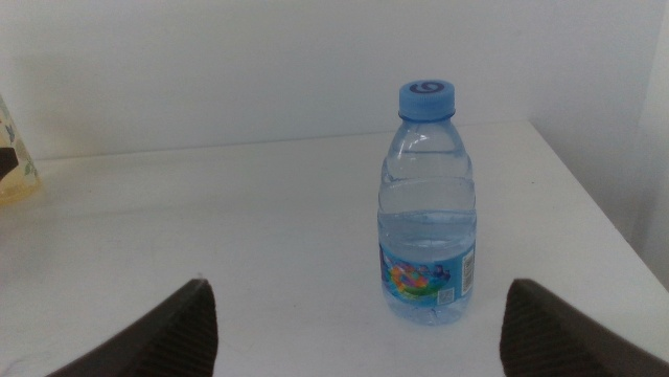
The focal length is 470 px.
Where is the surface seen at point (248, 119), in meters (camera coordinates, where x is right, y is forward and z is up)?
(-0.116, 0.635, 0.090)

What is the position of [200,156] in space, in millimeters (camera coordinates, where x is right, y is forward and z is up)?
(-175, 616, 40)

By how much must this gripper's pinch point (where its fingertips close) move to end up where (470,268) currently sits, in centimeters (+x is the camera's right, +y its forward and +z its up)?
(8.3, 19.4, -2.2)

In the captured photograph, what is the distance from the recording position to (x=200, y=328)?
10.5cm

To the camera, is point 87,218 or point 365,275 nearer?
point 365,275

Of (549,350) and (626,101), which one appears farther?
(626,101)

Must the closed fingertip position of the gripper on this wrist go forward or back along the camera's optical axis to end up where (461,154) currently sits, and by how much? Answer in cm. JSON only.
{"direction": "forward", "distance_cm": 15.7}

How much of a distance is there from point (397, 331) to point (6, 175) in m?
0.476

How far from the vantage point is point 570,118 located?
2.023ft

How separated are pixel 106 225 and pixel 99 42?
244 mm

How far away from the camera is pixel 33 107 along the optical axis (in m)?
0.635

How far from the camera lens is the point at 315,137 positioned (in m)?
0.643

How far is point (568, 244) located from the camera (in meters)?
0.393

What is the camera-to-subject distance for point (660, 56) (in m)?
0.558

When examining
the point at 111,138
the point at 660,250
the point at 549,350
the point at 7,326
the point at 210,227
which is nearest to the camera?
the point at 549,350

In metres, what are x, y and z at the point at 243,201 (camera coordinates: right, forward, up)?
(-0.098, 0.508, -0.015)

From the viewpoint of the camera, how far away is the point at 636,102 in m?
0.601

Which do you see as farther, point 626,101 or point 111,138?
point 111,138

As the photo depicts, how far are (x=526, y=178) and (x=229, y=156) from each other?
355mm

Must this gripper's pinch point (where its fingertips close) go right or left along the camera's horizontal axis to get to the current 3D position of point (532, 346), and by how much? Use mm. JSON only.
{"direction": "right", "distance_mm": 36}

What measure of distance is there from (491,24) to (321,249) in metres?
0.345

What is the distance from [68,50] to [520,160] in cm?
56.1

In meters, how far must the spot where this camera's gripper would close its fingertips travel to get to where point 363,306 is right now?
0.246

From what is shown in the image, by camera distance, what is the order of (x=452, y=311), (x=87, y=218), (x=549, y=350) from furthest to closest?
(x=87, y=218), (x=452, y=311), (x=549, y=350)

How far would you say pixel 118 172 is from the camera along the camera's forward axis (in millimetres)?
597

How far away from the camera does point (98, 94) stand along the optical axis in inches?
24.51

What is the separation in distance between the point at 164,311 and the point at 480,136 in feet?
1.795
